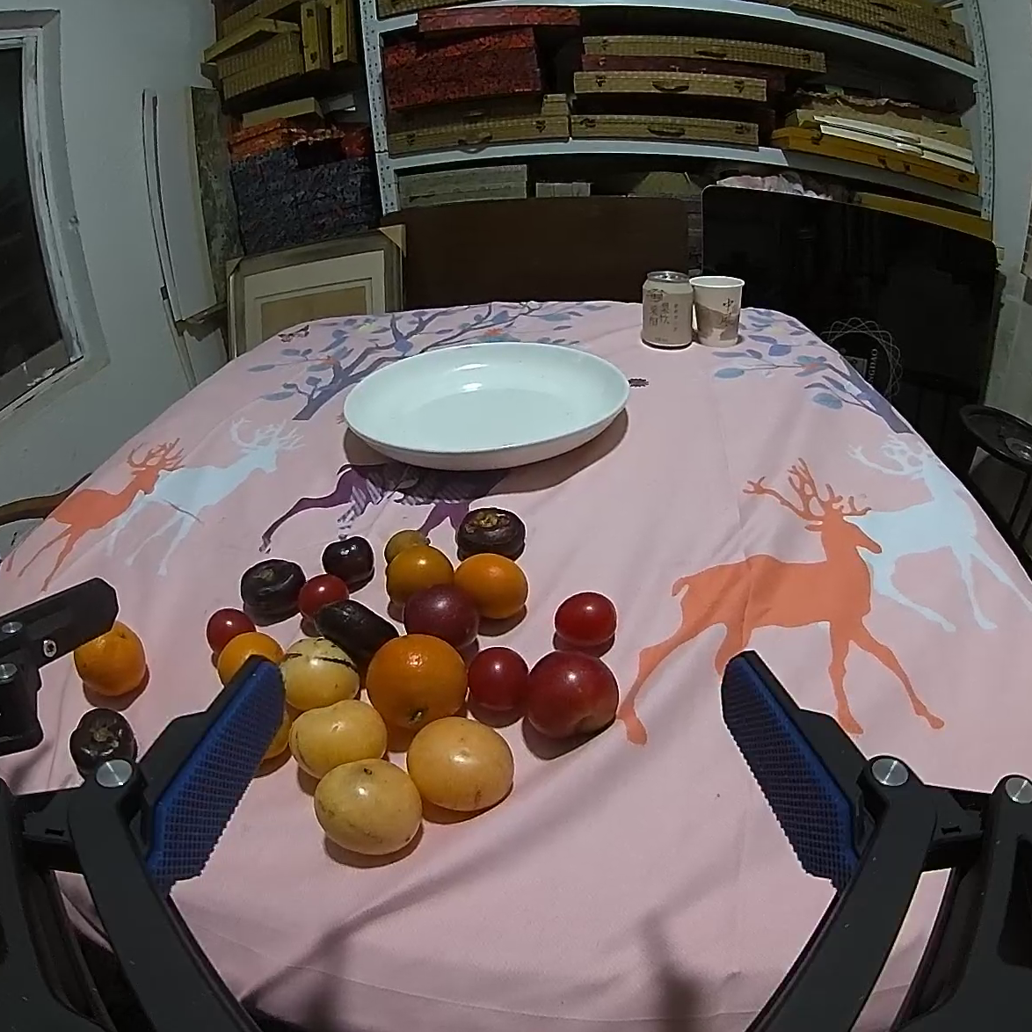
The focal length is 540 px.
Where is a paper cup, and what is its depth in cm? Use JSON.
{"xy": [714, 294], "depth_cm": 59.9}
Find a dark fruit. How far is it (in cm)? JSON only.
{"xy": [440, 611], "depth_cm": 25.7}
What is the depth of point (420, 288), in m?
1.516
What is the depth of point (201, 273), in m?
1.492
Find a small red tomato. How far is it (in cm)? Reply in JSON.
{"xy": [587, 619], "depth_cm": 26.5}
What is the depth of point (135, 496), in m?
0.432
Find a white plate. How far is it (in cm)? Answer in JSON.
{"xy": [475, 404], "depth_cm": 52.0}
